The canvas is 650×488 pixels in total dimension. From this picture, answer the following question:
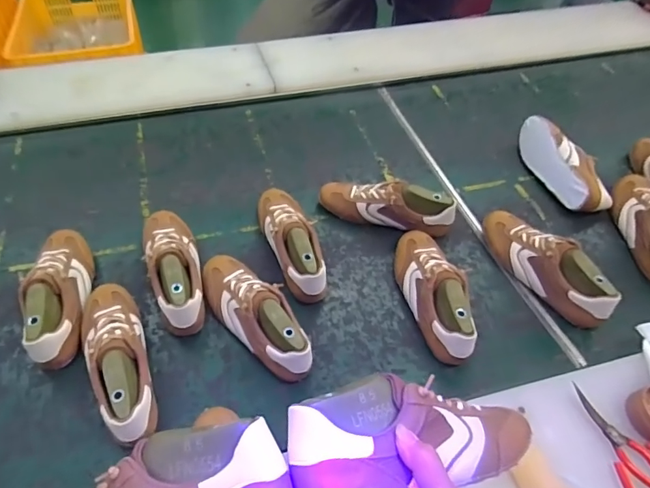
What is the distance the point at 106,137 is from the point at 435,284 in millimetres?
833

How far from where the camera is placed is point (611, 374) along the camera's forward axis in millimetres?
656

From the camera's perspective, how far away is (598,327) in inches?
30.68

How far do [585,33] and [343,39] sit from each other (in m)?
0.935

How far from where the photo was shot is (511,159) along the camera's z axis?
3.541 ft

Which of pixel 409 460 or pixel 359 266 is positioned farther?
pixel 359 266

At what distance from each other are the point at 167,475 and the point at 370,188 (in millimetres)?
662

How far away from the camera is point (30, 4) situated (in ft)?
5.704

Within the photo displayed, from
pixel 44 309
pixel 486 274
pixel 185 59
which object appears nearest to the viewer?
pixel 44 309

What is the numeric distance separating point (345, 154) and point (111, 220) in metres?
0.534

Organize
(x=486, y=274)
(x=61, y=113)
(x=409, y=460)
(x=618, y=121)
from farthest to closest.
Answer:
(x=618, y=121), (x=61, y=113), (x=486, y=274), (x=409, y=460)

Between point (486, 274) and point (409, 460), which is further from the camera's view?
point (486, 274)

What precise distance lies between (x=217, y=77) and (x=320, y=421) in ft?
3.302

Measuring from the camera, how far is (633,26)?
5.320 ft

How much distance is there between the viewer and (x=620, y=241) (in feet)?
3.043

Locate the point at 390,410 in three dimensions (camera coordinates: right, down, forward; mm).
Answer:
(56, 144, 389)

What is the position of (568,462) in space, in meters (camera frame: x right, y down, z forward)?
(0.306, 0.276, 0.585)

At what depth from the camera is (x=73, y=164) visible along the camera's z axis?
0.968 metres

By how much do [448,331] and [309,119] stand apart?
65.6 centimetres

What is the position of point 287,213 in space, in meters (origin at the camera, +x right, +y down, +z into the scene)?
(-0.071, -0.056, 0.822)

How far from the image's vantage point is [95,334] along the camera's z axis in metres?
0.632

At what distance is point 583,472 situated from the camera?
0.576m

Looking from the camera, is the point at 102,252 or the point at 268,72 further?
the point at 268,72
